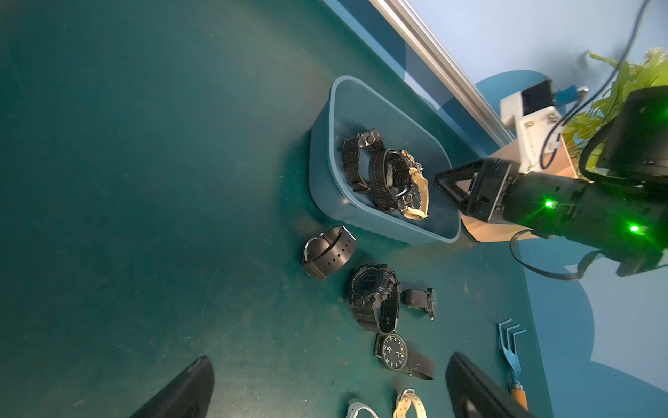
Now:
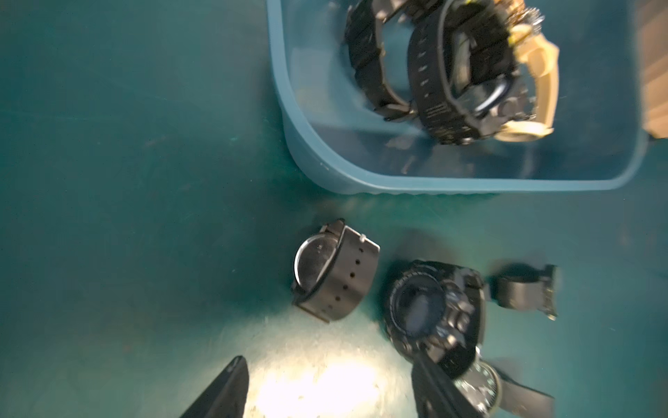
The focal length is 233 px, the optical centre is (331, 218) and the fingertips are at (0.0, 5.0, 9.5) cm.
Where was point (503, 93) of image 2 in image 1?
[406, 191]
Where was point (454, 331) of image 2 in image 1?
[387, 289]
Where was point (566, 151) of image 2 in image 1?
[433, 228]
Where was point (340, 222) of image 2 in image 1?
[332, 230]
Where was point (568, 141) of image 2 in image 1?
[434, 224]
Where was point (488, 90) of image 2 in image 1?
[400, 189]
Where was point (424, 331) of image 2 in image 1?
[372, 291]
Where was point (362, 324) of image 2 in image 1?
[334, 297]
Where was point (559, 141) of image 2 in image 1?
[430, 224]
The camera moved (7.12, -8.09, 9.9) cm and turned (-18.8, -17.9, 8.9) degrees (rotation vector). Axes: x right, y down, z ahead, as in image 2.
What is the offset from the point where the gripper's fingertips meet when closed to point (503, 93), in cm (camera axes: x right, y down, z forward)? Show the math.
Match in image 1: (406, 191)
Lens distortion: small, but non-square pixels can throw off triangulation
Depth by eye ≈ 14.6 cm
Right of the camera ≈ 10.8 cm
Down from the camera ≈ -7.3 cm
Offset = (right, down, depth) − fingertips = (10.8, -7.3, 14.6) − (0.0, 5.0, 9.5) = (10.8, -12.3, 5.1) cm
Would the fingertips close on that exact spot? no
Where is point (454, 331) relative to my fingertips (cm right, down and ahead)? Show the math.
Match in image 1: (387, 289)
Lens distortion: small
With the camera's turn undone = (387, 289) rotated by (18.8, 17.9, -8.9) degrees = (475, 198)
Parallax in y = 198 − 331 = -133 px
Pixels from centre = 198 − 218 = -20 px
Depth = (focal length × move down − pixels from centre × move ahead) / parallax = (233 × (-8.09) − (-20) × 9.9) / (-133) = (-1884.97 − (-198)) / (-133) = -1686.97 / (-133) = 12.7 cm
Right of the camera ≈ 6.8 cm
Down from the camera ≈ 5.7 cm
Offset = (right, down, depth) − fingertips = (6.8, 5.7, 12.7) − (0.0, 5.0, 9.5) = (6.8, 0.7, 3.2) cm
Would the fingertips close on that exact spot? no
